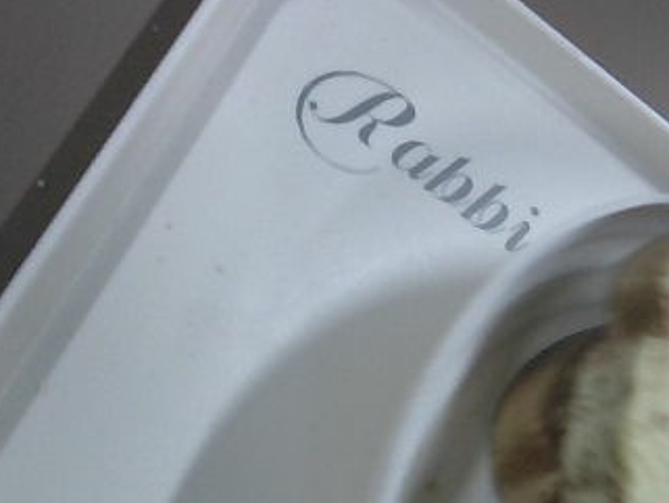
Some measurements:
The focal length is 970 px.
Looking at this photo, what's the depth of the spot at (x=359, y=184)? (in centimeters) About 21.7 cm.
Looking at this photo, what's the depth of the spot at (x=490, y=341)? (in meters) Its depth is about 0.200 m.
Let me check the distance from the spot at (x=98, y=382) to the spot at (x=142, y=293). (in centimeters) I get 1.9 cm.
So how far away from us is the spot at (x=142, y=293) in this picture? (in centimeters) It's about 18.7 cm away.
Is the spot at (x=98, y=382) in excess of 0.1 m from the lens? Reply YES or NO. YES
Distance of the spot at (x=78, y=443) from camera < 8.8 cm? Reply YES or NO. NO
